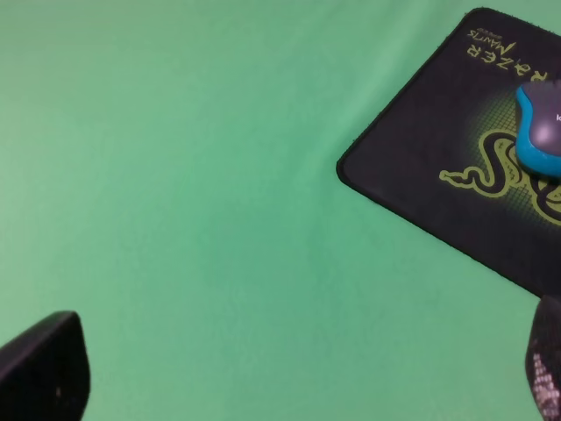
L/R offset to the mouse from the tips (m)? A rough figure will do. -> right by 0.20
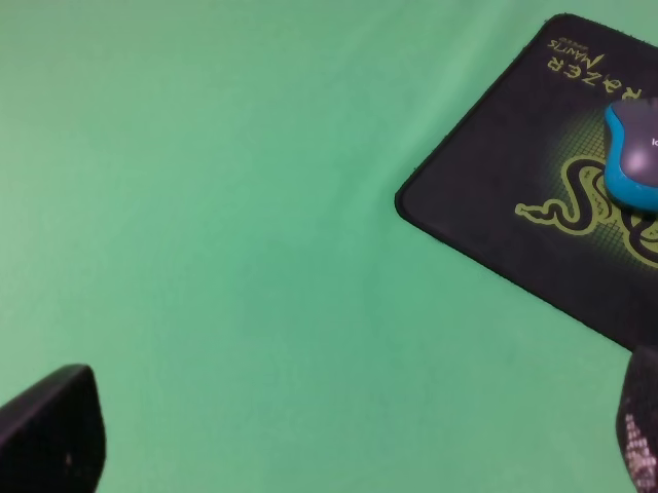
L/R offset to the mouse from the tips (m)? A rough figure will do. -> right by 0.20
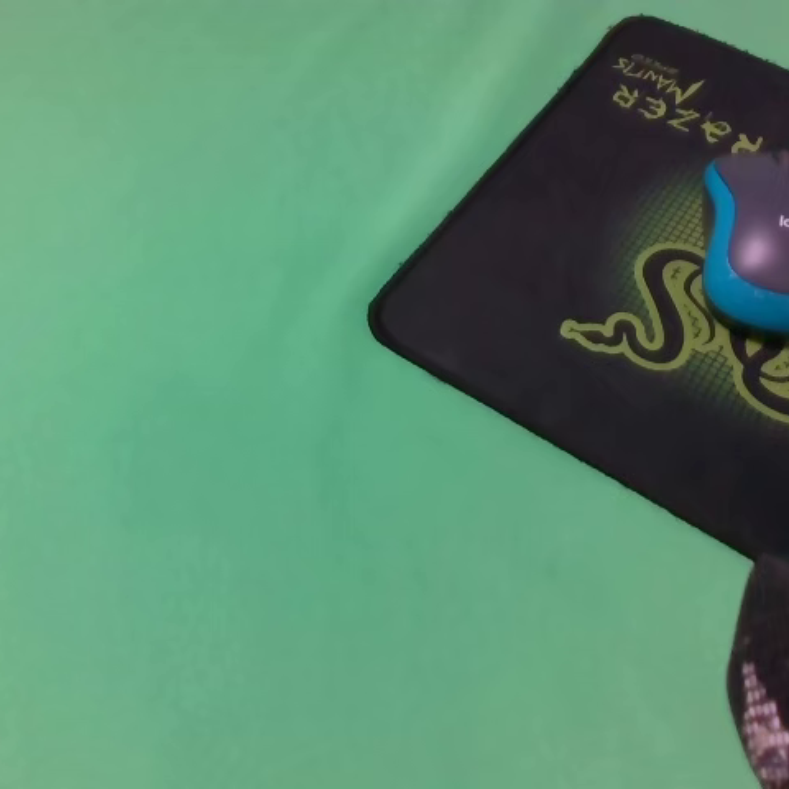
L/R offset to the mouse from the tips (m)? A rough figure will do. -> right by 0.19
